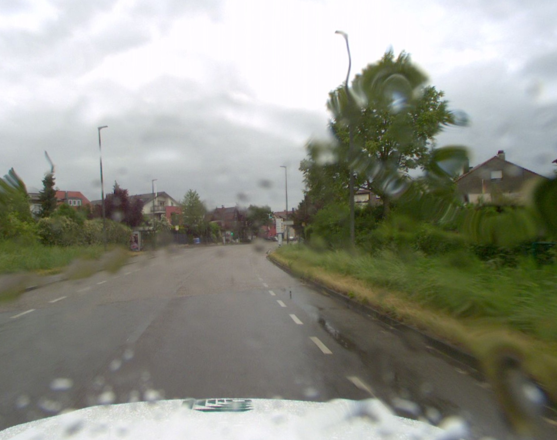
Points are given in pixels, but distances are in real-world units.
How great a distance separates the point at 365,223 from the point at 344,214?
4227mm

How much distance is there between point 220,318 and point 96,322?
2.33m

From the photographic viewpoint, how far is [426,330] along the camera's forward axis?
6719 mm

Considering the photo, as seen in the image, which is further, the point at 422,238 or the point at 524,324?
the point at 422,238

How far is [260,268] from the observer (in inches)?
849

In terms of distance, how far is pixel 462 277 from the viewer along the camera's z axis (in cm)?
726

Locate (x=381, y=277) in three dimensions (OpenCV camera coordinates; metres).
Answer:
(2.29, 1.34, 10.63)

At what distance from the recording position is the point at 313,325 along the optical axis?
7716 millimetres

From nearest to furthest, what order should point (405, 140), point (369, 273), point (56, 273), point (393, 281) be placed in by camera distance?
point (393, 281), point (369, 273), point (56, 273), point (405, 140)

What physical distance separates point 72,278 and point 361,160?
54.7 feet

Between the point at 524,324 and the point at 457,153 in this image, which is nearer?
the point at 524,324

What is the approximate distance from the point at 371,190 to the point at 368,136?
3192 mm

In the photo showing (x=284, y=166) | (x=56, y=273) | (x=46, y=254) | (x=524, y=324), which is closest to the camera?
(x=524, y=324)

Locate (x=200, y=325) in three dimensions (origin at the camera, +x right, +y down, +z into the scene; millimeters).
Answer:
(-1424, 1827, 7394)

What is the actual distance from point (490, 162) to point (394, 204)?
1007 inches

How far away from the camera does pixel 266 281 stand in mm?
15238

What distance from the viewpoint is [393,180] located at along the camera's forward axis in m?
28.8

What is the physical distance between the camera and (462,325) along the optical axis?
6267mm

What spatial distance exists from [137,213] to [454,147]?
31.5m

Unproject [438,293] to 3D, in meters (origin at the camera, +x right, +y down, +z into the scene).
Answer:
(2.46, 1.17, 7.37)

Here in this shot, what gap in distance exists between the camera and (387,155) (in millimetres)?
26997

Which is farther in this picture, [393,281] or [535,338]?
[393,281]

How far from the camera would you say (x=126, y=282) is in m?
14.1
